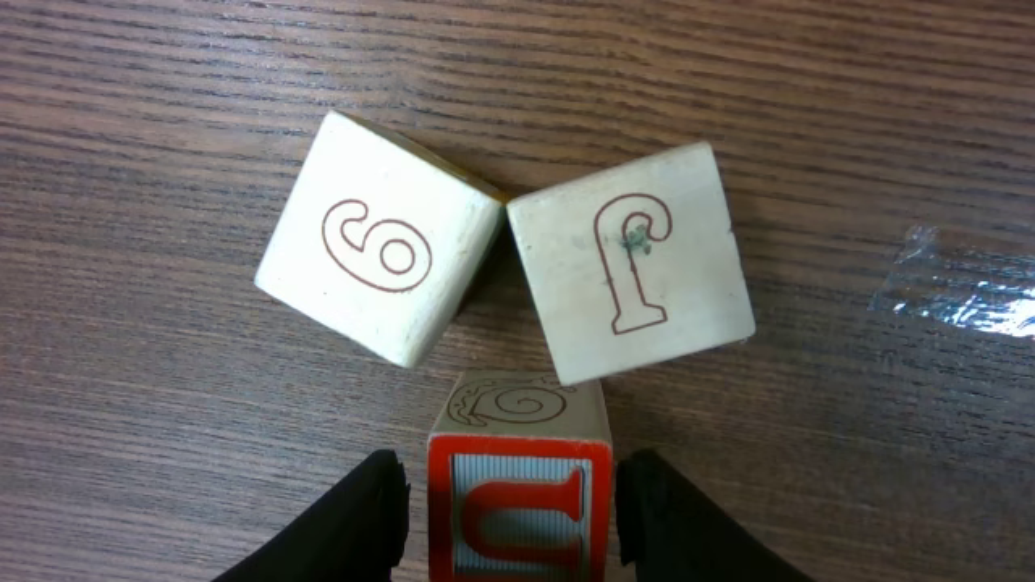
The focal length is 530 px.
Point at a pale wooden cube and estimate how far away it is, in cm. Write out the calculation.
Pixel: (623, 233)
Edges: (532, 292), (733, 237)
Span in the image = √((733 − 532)² + (292 − 237)²) = 208 px
Actual span ≈ 3.0 cm
Depth = focal length × actual span ÷ span in the image = 530 × 3.0 ÷ 208 = 7.6 cm
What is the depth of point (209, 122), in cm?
10.8
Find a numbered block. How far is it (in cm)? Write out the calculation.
Pixel: (390, 219)
Edges: (292, 194), (466, 286)
Span in the image = √((466 − 292)² + (286 − 194)²) = 197 px
Actual span ≈ 3.0 cm
Depth = focal length × actual span ÷ span in the image = 530 × 3.0 ÷ 197 = 8.1 cm
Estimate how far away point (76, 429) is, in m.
0.126
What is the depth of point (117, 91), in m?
0.109
